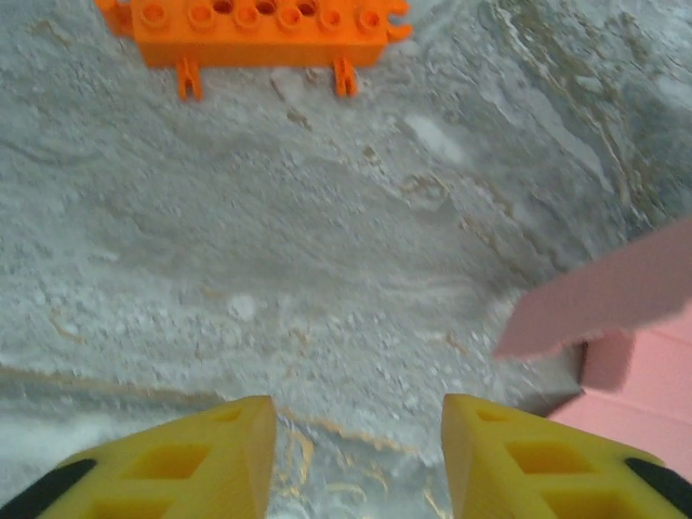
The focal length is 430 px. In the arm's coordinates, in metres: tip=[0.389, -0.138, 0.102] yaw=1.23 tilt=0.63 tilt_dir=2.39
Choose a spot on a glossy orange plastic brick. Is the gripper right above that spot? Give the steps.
Glossy orange plastic brick: at (186, 35)
Going straight down, the gripper lands at: (300, 371)
Gap right in the picture: about -0.047 m
Gap up in the picture: about 0.124 m
Picture right, in the arm's axes = (cos(yaw), sin(yaw)) = (cos(1.23), sin(1.23)) = (0.334, 0.942)
Picture up, in the arm's axes = (-sin(yaw), cos(yaw)) = (-0.942, 0.334)
Move = gap right * picture right + gap up * picture up = -0.047 * (0.334, 0.942) + 0.124 * (-0.942, 0.334) = (-0.133, -0.003) m
Goal = tip + move = (0.389, -0.138) + (-0.133, -0.003) = (0.256, -0.141) m
Length of the move = sqrt((-0.133)^2 + (-0.003)^2) = 0.133 m
Lined up (within 0.02 m)? 0.133 >= 0.02, so no
